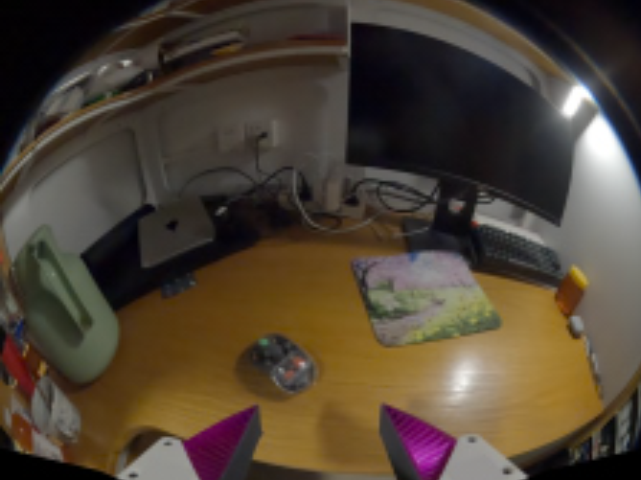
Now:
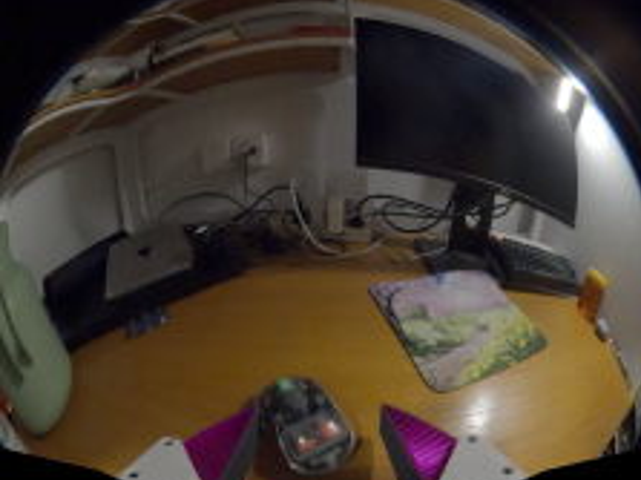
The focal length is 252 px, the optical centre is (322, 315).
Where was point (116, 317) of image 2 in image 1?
[153, 282]
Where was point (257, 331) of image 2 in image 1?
[263, 293]
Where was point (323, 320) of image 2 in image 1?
[311, 286]
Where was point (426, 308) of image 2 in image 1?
[394, 282]
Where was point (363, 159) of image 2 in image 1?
[353, 158]
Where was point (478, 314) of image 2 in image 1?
[439, 291]
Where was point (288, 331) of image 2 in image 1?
[285, 293]
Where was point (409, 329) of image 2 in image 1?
[374, 296]
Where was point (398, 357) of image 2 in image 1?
[360, 318]
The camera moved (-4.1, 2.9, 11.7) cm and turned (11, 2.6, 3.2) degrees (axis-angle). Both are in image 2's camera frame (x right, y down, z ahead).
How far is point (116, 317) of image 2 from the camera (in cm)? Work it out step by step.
In image 1: (153, 282)
Lens distortion: too large to triangulate
Depth ≈ 28.7 cm
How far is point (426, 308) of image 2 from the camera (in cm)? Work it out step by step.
In image 1: (394, 282)
Lens distortion: too large to triangulate
Depth ≈ 34.5 cm
